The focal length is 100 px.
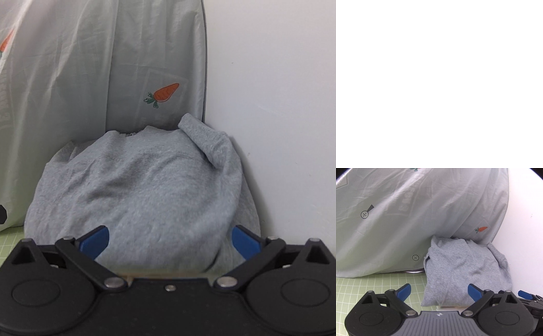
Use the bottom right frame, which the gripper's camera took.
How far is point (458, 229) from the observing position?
0.362 m

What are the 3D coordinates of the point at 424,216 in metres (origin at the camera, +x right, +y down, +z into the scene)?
(-0.046, -0.142, 0.272)

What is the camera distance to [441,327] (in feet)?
0.154

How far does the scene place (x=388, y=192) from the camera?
0.191m

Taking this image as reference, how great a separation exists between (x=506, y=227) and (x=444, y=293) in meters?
0.362

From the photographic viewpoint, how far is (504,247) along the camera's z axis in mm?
341

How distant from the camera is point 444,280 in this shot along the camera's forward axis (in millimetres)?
239

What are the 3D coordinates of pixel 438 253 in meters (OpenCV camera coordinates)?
(-0.002, -0.027, 0.300)

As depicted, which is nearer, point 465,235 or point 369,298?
point 369,298

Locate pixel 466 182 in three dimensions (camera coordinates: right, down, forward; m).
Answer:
(0.087, -0.257, 0.220)

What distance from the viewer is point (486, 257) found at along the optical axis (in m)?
0.333

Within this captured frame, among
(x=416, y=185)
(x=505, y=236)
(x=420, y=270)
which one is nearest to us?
(x=416, y=185)

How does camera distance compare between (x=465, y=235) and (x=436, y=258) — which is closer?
(x=436, y=258)

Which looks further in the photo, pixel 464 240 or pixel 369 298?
pixel 464 240

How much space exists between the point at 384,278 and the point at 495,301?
0.444 metres

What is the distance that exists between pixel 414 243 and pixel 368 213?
0.199 m

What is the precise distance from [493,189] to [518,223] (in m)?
0.159

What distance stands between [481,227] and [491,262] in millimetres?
158

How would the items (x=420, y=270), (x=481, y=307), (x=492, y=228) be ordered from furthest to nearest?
(x=420, y=270), (x=492, y=228), (x=481, y=307)

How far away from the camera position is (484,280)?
0.266 meters

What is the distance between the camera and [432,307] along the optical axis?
343mm

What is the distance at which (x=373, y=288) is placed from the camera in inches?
13.10

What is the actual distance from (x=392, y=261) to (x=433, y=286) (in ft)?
0.745
